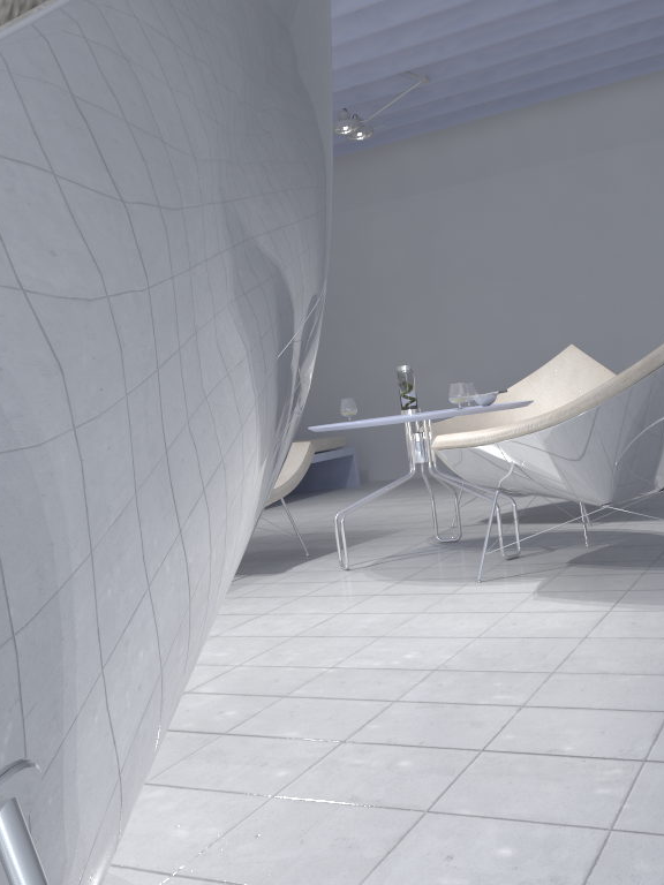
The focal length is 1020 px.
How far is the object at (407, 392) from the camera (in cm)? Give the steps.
Endpoints: (403, 364), (410, 413)
Physical size ≈ 18.3 cm
Apparent size = sqrt((410 - 403)^2 + (413 - 364)^2) = 49 px
Depth = focal length * physical size / apparent size = 1020 * 18.3 / 49 = 380.9 cm
